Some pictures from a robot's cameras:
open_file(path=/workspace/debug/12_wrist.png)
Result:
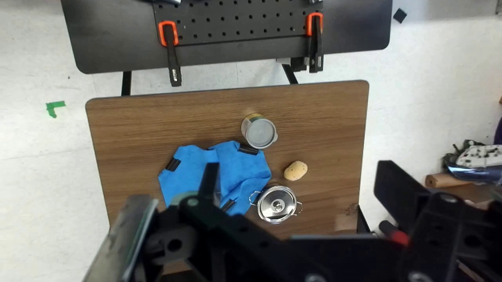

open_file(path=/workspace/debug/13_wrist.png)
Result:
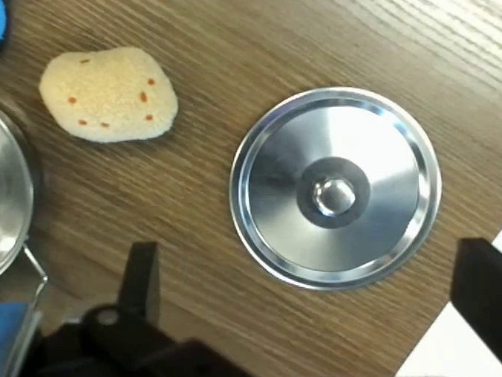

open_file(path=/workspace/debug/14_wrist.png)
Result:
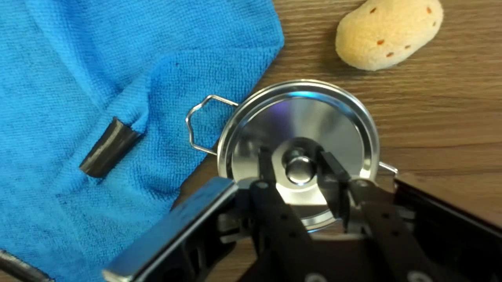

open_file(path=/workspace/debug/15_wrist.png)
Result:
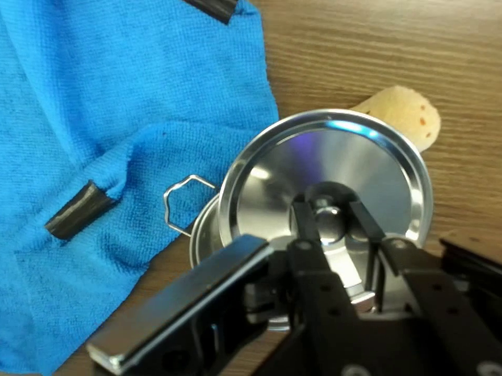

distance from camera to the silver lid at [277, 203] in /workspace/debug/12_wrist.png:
0.717 metres
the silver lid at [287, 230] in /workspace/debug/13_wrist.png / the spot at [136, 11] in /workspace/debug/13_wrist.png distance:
0.127 metres
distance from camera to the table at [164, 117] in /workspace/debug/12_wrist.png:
0.626 metres
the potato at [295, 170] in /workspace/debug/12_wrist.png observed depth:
0.715 metres
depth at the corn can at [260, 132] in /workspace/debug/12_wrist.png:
0.628 metres
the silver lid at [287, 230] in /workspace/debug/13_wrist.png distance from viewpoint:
0.272 metres
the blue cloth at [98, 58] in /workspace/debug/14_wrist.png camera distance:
0.181 metres
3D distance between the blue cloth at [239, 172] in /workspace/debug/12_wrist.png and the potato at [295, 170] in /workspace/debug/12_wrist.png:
0.141 metres
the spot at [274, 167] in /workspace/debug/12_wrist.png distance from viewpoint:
0.724 metres
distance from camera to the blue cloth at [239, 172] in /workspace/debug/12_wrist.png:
0.699 metres
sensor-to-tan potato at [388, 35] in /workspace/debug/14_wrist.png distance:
0.153 metres
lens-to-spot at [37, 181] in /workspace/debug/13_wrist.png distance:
0.254 metres
